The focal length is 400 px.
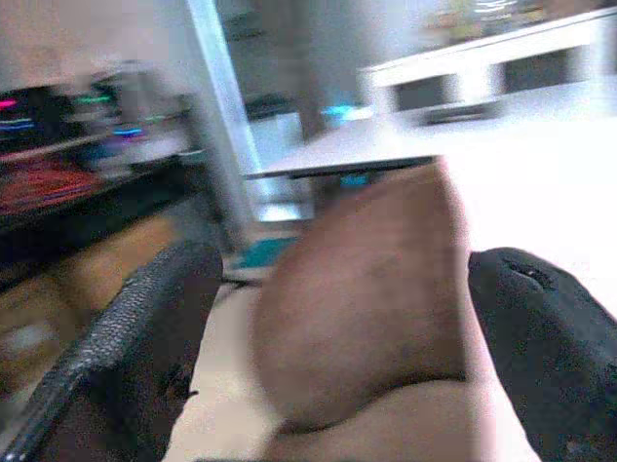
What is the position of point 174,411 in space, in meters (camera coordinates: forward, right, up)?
(0.075, -0.025, -0.034)

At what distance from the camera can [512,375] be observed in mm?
83

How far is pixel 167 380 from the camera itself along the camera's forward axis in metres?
0.072

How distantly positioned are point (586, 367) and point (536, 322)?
0.011 metres

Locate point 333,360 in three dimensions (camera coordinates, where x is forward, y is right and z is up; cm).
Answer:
(63.4, 4.1, -20.8)

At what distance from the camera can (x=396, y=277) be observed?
65.8 centimetres

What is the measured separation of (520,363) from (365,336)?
59.5 centimetres

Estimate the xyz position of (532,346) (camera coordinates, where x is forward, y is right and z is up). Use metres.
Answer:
(0.073, 0.042, -0.022)

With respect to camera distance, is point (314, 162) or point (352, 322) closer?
point (352, 322)

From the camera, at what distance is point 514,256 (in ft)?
0.276

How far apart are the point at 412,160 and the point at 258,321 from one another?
0.448 m

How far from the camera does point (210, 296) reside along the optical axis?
94mm

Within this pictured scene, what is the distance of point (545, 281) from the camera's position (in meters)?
0.073

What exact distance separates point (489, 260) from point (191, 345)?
0.225 feet

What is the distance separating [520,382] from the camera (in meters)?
0.080

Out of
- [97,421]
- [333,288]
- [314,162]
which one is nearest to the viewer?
[97,421]

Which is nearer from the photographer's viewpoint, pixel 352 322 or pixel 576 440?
pixel 576 440

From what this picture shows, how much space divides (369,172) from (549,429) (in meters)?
0.826

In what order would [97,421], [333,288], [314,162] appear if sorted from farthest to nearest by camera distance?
1. [314,162]
2. [333,288]
3. [97,421]

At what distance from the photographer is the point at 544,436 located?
0.073 m

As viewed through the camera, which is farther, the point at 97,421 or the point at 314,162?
the point at 314,162

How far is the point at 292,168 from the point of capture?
963 mm
